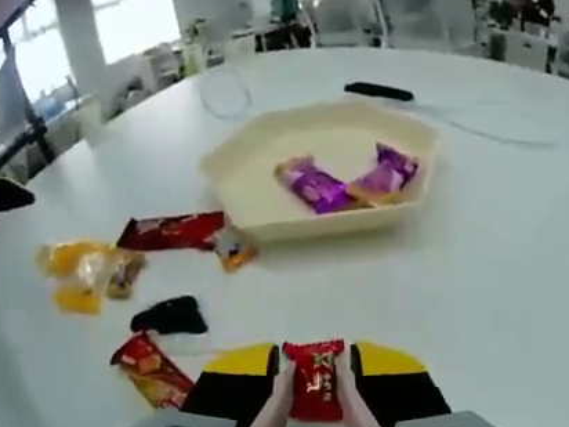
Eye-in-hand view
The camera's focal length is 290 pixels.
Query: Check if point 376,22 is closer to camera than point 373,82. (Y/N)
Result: N
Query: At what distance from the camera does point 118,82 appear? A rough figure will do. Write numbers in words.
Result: three hundred eighty-one centimetres
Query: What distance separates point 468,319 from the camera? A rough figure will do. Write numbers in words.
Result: thirteen centimetres
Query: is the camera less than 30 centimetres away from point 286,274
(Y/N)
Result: Y
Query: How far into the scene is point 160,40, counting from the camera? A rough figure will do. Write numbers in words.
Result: four hundred ten centimetres
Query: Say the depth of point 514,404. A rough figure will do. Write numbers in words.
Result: nine centimetres
